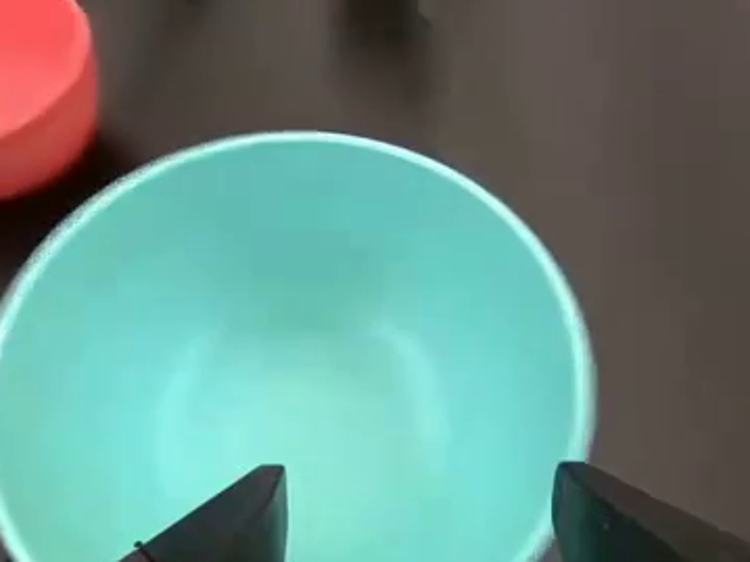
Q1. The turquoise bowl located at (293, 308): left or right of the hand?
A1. left

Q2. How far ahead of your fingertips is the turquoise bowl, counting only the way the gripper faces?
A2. 5.2 in

